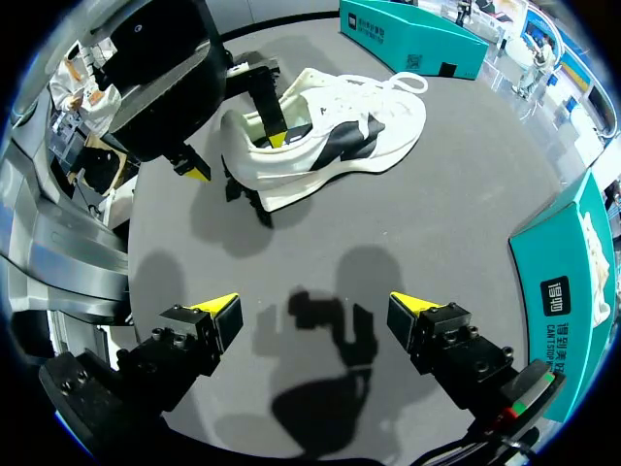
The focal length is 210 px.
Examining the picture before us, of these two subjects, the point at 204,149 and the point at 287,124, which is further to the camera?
the point at 204,149

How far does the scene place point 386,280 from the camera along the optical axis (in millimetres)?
215

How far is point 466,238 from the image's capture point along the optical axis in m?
0.219

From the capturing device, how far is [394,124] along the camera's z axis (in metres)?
0.226

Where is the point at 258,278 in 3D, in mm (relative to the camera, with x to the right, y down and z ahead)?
(-66, 64, 229)

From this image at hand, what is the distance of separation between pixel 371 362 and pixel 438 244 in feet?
0.530

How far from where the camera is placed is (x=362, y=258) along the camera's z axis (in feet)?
0.743

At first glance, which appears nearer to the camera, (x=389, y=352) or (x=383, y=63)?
(x=389, y=352)

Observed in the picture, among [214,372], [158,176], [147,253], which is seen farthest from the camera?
[158,176]

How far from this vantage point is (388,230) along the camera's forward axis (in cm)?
23.5

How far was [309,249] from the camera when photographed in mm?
236

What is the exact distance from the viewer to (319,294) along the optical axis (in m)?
0.217

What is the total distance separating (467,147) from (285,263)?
350 mm

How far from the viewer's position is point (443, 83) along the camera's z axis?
0.336 meters

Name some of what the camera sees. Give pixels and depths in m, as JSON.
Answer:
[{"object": "white shoe", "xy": [330, 136], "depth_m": 0.190}]

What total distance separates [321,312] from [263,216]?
136 mm

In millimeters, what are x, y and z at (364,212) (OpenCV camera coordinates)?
(60, -14, 246)

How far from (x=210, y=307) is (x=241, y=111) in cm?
37.3
